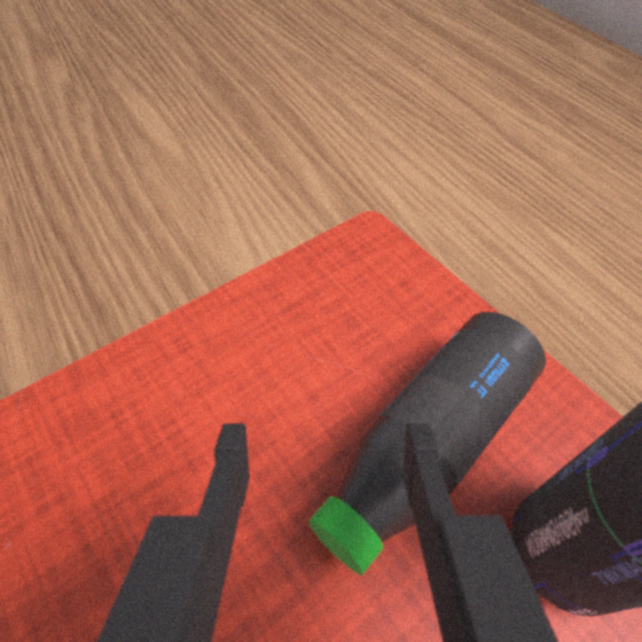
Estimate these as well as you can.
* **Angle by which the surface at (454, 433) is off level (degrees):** 26
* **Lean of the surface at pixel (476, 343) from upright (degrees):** 68
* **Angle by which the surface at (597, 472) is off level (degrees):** 90
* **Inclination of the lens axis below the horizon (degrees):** 54
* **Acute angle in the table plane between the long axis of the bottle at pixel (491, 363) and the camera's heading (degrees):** 42
